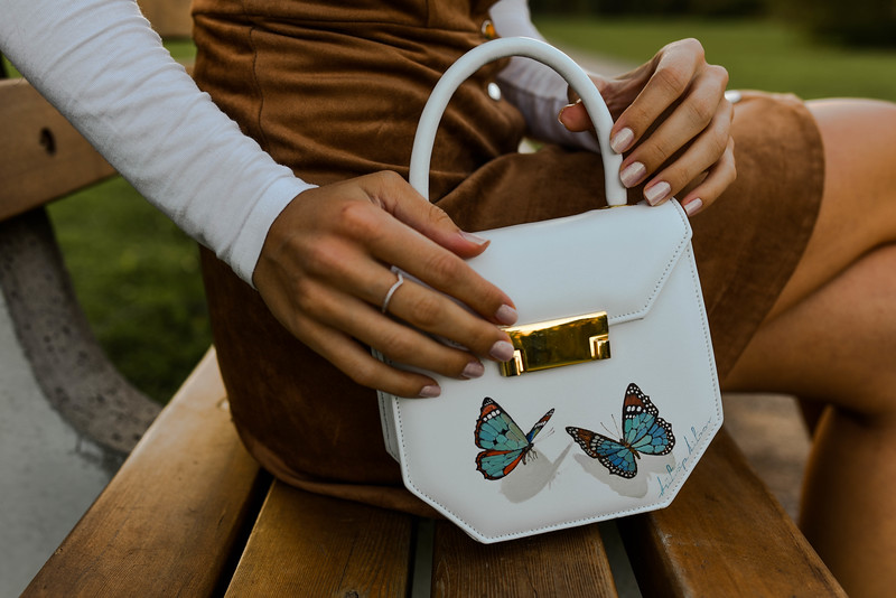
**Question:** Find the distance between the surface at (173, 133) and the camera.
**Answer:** 58.9 centimetres.

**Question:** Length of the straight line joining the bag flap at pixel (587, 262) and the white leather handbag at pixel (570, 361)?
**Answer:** 5.3 centimetres.

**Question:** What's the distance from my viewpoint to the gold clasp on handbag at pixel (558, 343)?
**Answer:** 59.2 centimetres.

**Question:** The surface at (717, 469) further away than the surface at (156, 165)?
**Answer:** Yep.

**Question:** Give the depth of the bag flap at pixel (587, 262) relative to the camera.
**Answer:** 60.0 centimetres.

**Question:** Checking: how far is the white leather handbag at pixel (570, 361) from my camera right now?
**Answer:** 59.6 centimetres.

